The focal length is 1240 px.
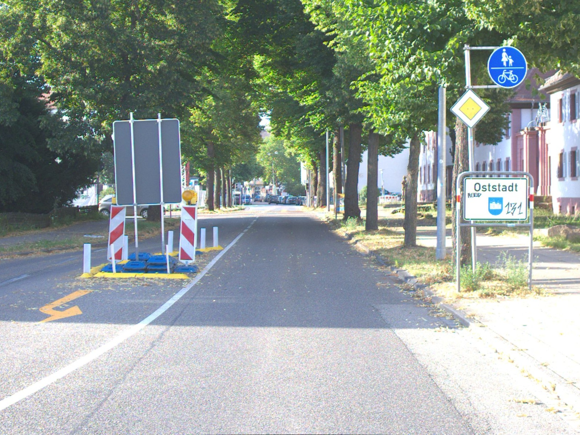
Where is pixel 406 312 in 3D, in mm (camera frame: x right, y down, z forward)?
(1533, 1240, 16311)

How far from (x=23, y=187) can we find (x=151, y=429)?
1763 inches

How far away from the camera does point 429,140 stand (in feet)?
97.8

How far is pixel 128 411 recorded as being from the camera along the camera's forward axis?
29.2ft

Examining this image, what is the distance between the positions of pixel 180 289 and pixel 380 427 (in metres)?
11.3

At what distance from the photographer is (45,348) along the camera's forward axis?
12.2 metres

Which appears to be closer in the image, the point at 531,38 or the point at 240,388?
the point at 240,388

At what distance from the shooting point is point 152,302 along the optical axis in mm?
17443

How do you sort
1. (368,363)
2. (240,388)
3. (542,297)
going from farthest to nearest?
1. (542,297)
2. (368,363)
3. (240,388)

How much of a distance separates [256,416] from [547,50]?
1130 cm

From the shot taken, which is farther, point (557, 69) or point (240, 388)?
point (557, 69)

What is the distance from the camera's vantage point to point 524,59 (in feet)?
58.0

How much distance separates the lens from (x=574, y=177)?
6771 centimetres

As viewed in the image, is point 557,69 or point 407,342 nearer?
point 407,342

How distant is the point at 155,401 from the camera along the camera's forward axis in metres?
9.30

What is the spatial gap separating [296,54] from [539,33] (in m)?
40.3

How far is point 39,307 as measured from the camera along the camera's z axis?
16.3 m

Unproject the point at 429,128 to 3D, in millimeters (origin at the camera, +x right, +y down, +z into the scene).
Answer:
(3284, -2083, 29218)

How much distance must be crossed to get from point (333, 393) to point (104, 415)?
1925 mm

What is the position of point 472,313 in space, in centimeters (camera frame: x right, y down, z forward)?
(226, 118, 1534)

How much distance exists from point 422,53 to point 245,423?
12.4m

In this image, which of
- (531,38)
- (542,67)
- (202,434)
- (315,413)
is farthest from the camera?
(542,67)

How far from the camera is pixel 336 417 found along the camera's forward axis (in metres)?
8.81
